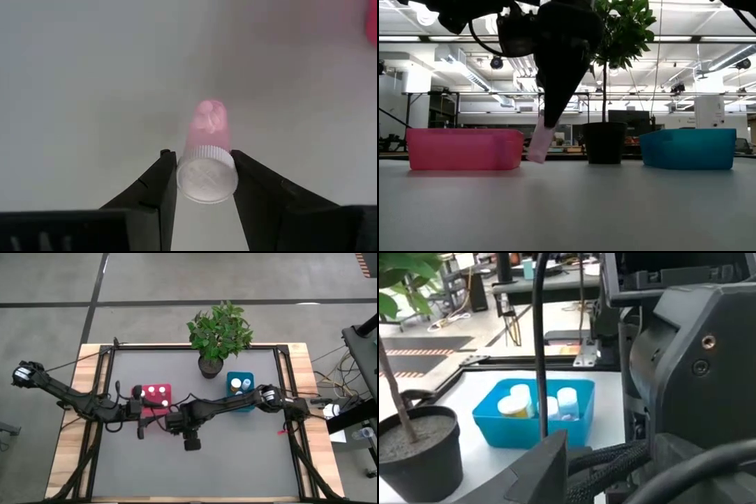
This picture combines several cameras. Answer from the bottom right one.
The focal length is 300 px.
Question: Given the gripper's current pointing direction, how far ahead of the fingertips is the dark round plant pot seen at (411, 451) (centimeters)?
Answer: about 22.4 cm

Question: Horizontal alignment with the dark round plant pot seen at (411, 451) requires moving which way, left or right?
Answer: left

